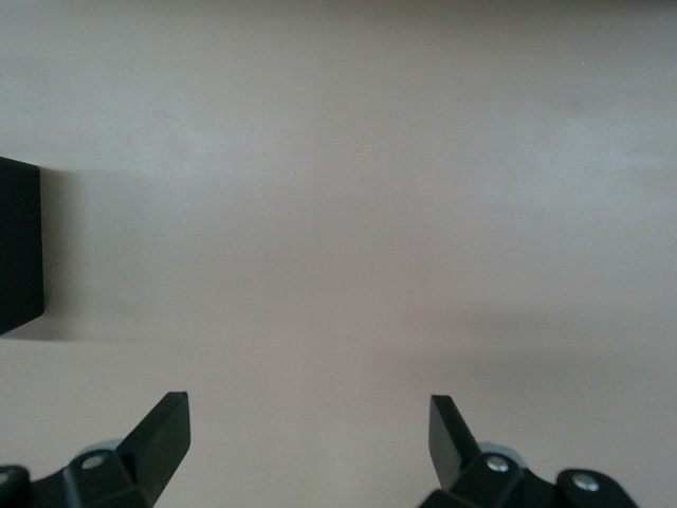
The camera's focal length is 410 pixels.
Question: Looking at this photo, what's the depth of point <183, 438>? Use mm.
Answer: About 146 millimeters from the camera.

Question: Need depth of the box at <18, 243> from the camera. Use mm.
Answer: 541 millimeters.

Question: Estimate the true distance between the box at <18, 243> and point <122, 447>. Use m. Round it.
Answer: Roughly 0.57 meters.

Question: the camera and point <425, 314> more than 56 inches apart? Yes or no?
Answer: no

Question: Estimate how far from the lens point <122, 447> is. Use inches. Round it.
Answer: Estimated at 5 inches.

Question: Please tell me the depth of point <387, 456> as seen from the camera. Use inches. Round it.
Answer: About 25 inches from the camera.

